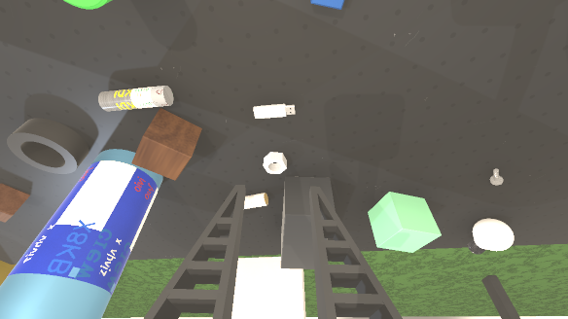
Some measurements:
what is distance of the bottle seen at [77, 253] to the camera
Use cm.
16.2cm
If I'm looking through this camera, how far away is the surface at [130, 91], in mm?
170mm
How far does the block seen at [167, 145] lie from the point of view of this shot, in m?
0.175m
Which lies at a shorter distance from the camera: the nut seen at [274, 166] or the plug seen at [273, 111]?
the plug
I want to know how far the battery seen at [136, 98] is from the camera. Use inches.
6.7in
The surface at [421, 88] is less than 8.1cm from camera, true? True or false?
false
